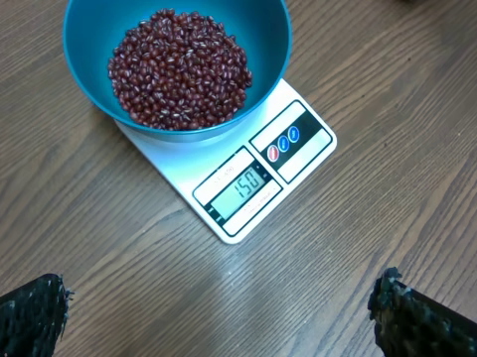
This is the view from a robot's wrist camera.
How much do the fingers need to go left or right to get in line with the white scale located at (235, 173)?
Right: 1.0 cm
How much do the fingers need to go left or right to get in line with the blue bowl located at (99, 19)?
Left: 10.3 cm
wrist camera: gripper needs up or down to point at the blue bowl located at (99, 19)?
Up
